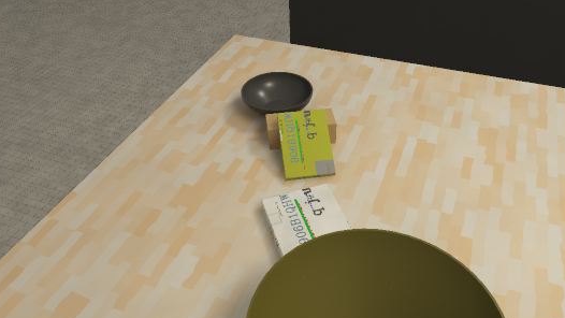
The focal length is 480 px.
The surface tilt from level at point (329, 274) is 53°.
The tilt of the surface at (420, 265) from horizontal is 57°.
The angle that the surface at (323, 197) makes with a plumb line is 90°.
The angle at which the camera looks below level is 40°.
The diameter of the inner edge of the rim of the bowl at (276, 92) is 8.5 cm.
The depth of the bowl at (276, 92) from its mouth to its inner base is 2.7 cm.
